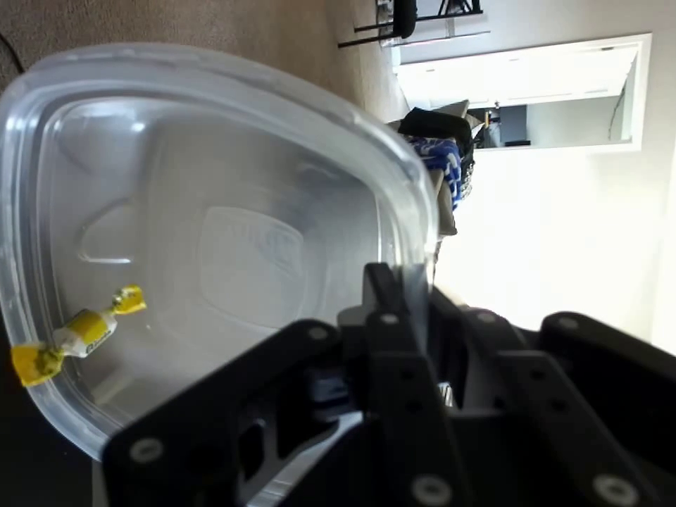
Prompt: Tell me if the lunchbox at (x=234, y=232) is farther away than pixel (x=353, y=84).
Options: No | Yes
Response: No

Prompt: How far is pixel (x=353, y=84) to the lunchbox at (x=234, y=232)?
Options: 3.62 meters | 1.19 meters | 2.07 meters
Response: 3.62 meters

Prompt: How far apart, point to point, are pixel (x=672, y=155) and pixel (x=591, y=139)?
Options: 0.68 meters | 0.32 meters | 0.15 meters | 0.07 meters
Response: 0.68 meters

